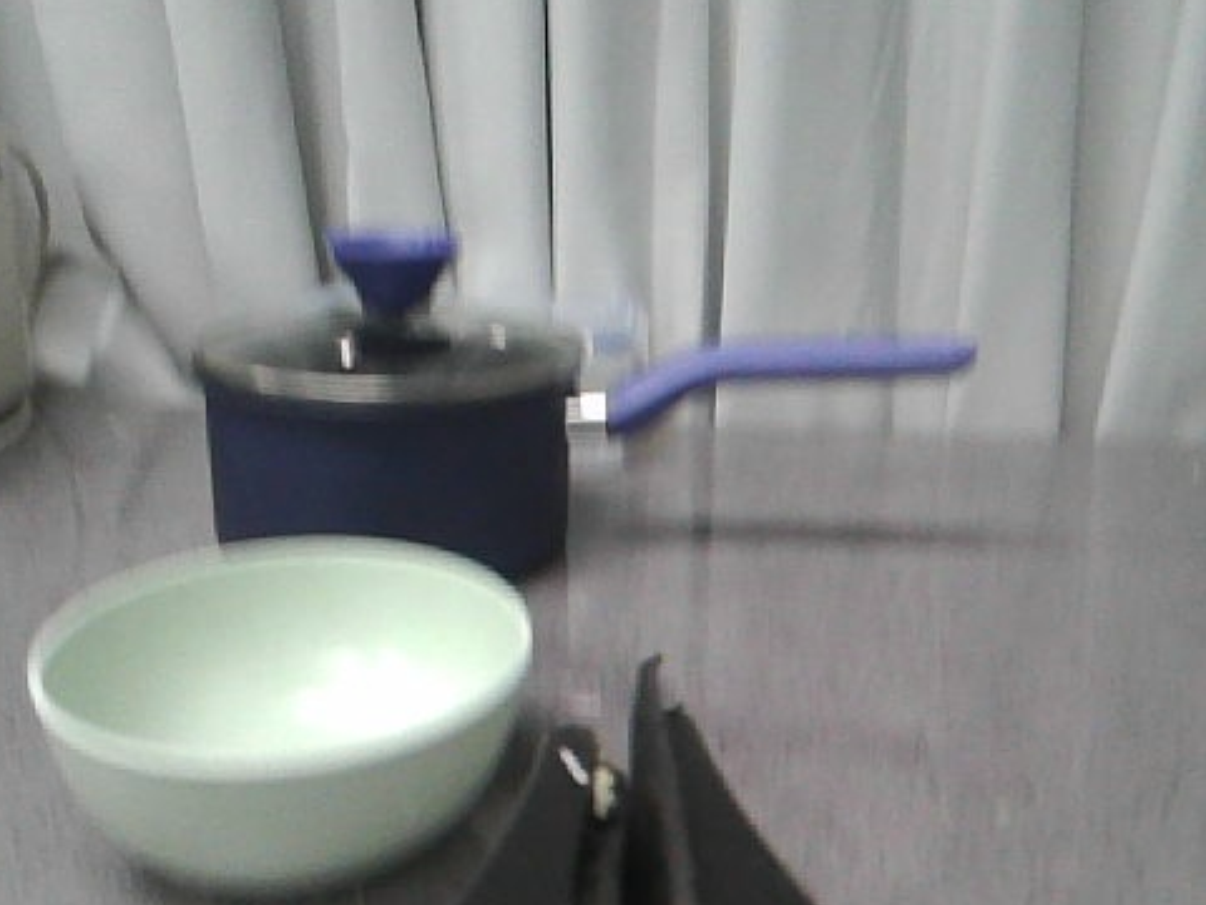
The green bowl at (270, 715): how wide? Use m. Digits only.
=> 0.117
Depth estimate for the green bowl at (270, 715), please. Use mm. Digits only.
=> 400
